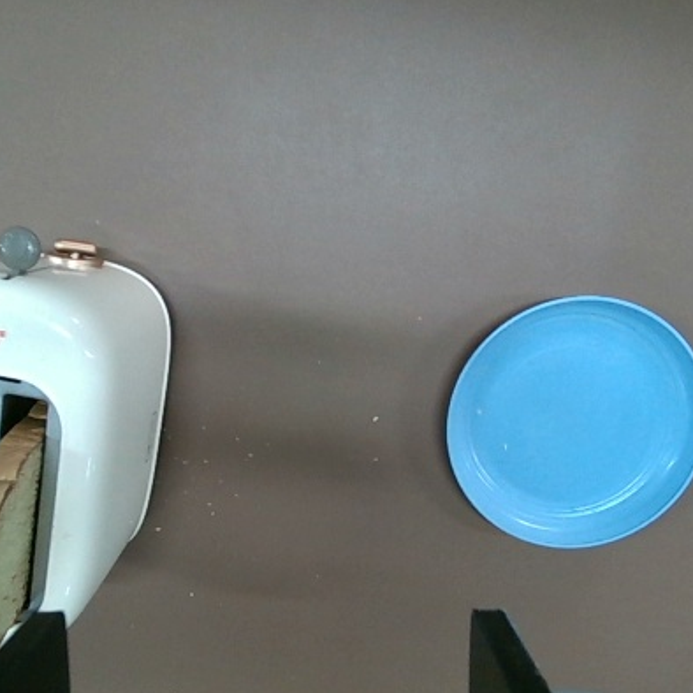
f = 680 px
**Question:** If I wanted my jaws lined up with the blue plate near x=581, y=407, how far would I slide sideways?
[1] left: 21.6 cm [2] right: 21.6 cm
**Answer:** 2

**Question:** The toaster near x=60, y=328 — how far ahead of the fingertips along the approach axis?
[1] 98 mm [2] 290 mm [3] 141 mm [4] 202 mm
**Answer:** 4

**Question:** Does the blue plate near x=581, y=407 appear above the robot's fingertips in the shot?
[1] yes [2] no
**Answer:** 1

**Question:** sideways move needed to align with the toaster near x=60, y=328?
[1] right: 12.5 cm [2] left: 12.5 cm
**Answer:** 2

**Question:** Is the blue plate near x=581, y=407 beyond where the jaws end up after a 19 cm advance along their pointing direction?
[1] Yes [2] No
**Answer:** 1

